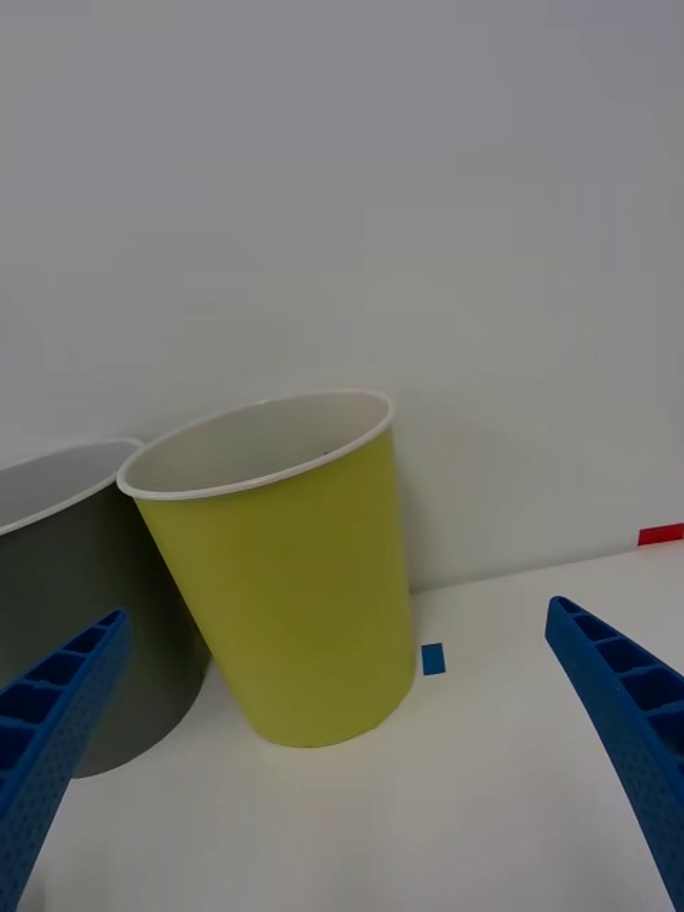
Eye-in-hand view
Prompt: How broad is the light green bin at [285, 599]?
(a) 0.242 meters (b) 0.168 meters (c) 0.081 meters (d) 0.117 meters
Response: b

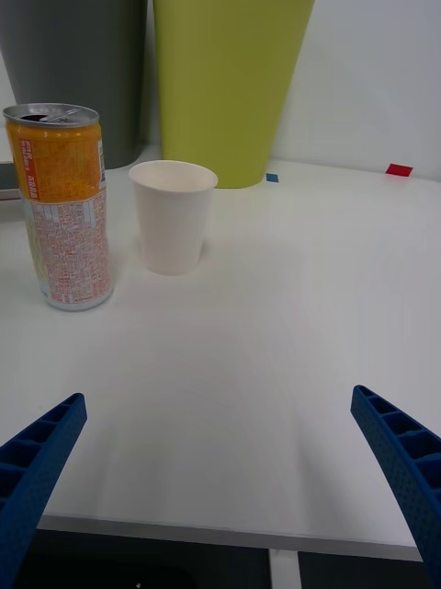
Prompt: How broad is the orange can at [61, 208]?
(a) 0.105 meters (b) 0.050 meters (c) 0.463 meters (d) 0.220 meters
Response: b

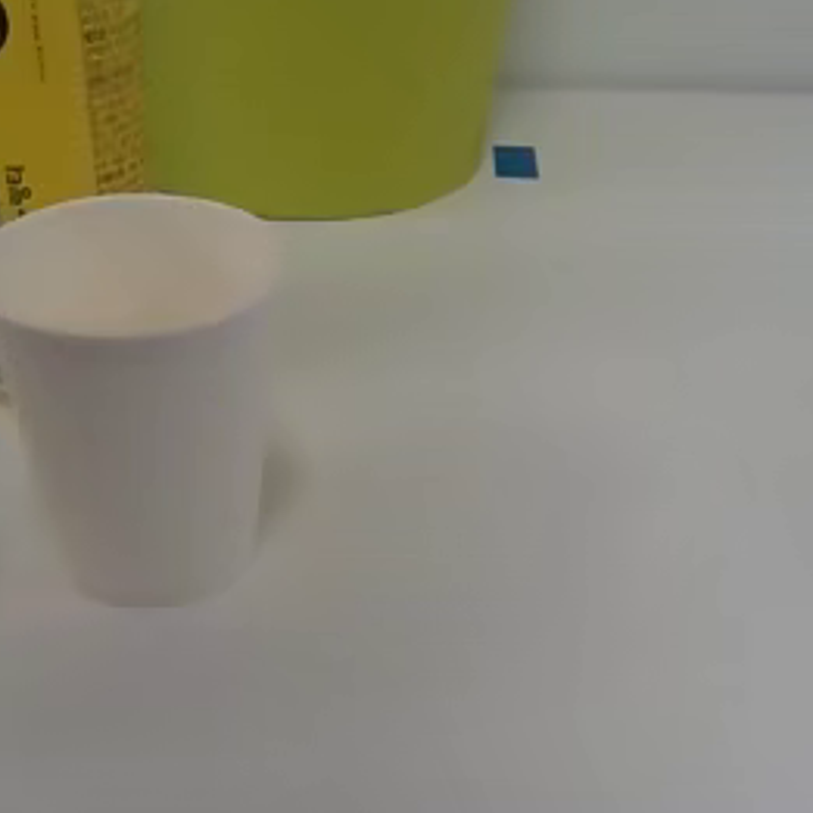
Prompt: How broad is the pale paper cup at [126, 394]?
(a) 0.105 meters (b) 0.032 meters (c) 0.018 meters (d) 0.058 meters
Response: d

